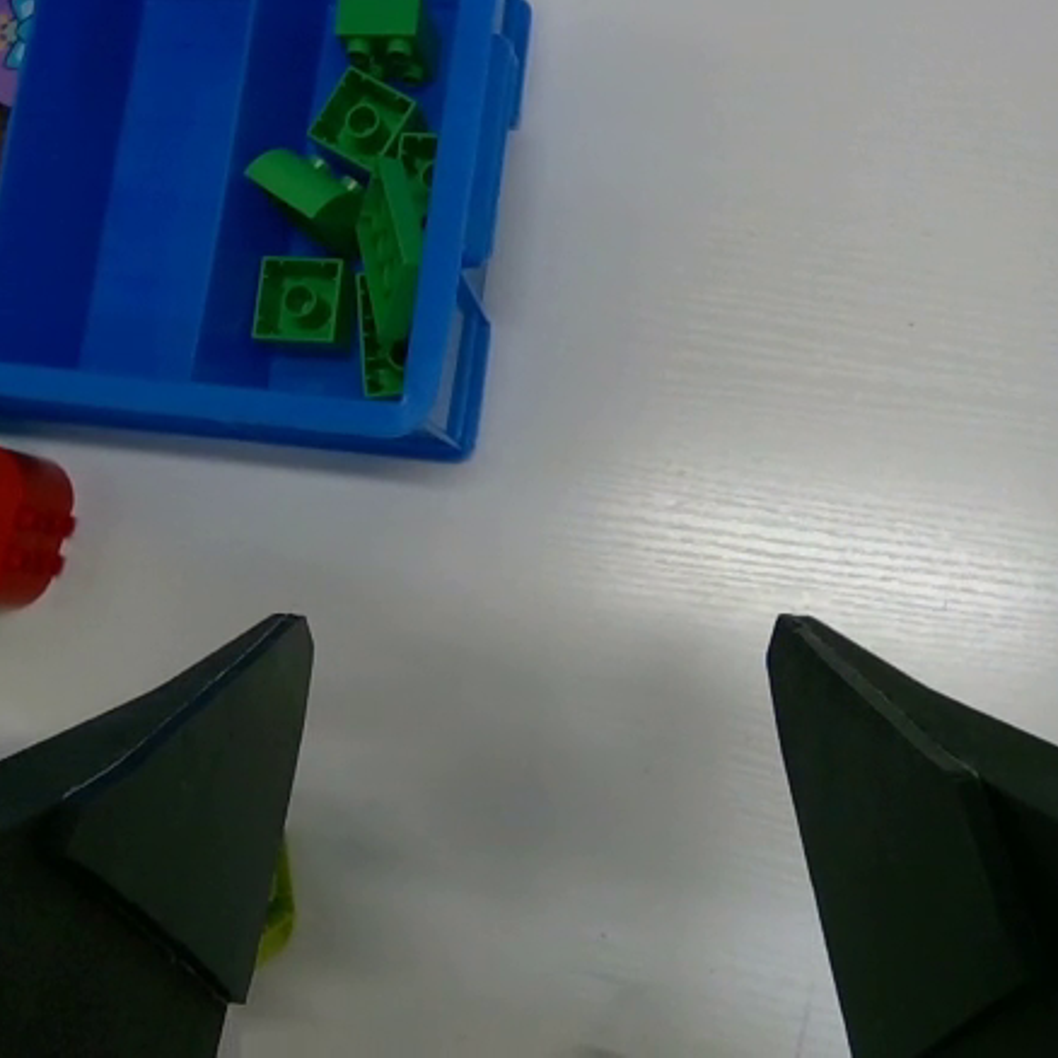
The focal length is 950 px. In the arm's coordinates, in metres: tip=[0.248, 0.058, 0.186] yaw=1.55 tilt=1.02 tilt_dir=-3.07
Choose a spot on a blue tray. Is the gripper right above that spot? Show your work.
Blue tray: at (187, 56)
Where the gripper would land: (627, 636)
Gap right in the image ~ -0.176 m
Gap up in the image ~ 0.238 m
Image right, in the arm's axes = (cos(yaw), sin(yaw)) = (cos(1.55), sin(1.55)) = (0.021, 1.000)
Image up, in the arm's axes = (-sin(yaw), cos(yaw)) = (-1.000, 0.021)
Move = gap right * image right + gap up * image up = -0.176 * (0.021, 1.000) + 0.238 * (-1.000, 0.021) = (-0.242, -0.171) m
Target = tip + move = (0.248, 0.058) + (-0.242, -0.171) = (0.006, -0.113) m
Distance to move = sqrt((-0.242)**2 + (-0.171)**2) = 0.296 m
Lined up (within 0.02 m)? 0.296 >= 0.02, so no
